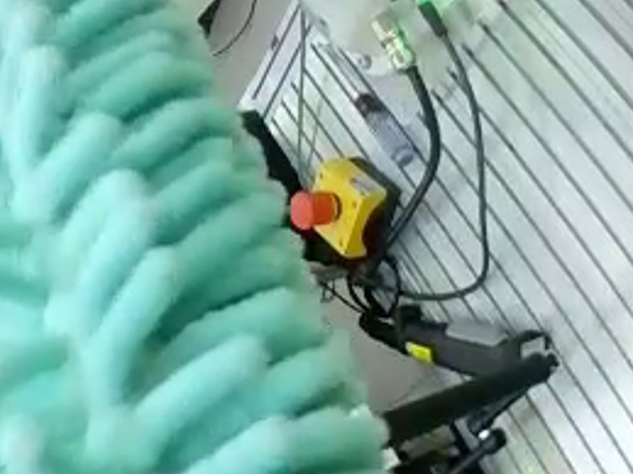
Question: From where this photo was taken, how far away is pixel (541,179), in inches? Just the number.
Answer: 29.8

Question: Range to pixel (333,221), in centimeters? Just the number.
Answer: 88.3

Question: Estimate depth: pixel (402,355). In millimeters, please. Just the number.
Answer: 881

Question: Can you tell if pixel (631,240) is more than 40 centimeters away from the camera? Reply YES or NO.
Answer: YES

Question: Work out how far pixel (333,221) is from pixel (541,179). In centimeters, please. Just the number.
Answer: 22.4

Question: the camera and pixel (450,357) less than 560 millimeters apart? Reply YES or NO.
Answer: NO

